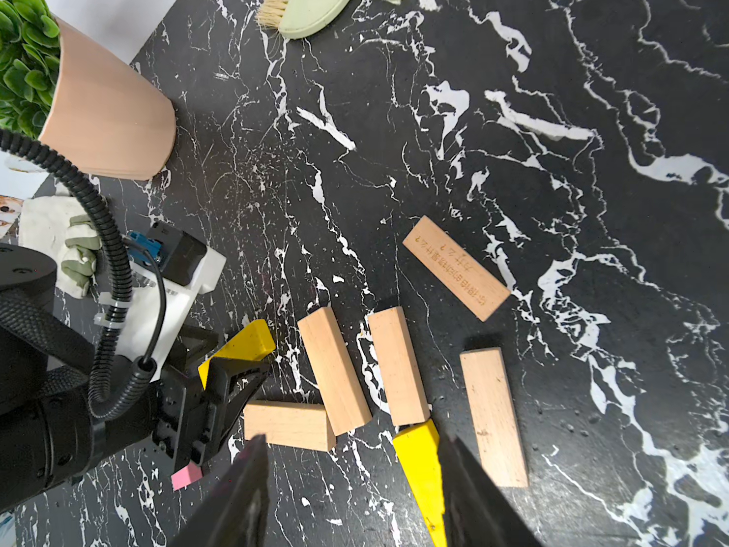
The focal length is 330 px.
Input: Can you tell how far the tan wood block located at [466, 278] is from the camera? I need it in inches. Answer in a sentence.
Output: The estimated depth of the tan wood block located at [466, 278] from the camera is 8.6 in.
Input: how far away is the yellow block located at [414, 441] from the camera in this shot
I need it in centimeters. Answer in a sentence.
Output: The camera sees the yellow block located at [414, 441] at a depth of 22.5 cm.
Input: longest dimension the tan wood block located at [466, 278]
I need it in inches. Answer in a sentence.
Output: Tip to tip, the tan wood block located at [466, 278] measures about 2.9 in.
